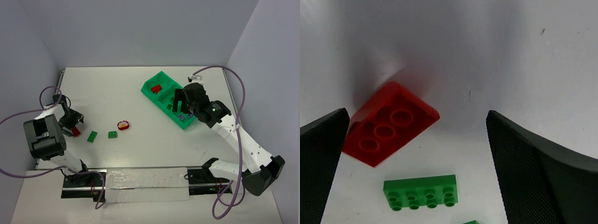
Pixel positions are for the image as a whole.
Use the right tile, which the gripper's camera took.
How far does the green brick at (420, 192) lie from the point of view of this shot?
(a) 0.104 m (b) 0.407 m (c) 0.052 m (d) 0.205 m
Answer: d
How far does the camera sit from the red brick at (391, 123)?
(a) 0.135 m (b) 0.204 m (c) 0.089 m
Answer: a
Whats the length of the green brick at (420, 192)
(a) 0.061 m (b) 0.043 m
Answer: a
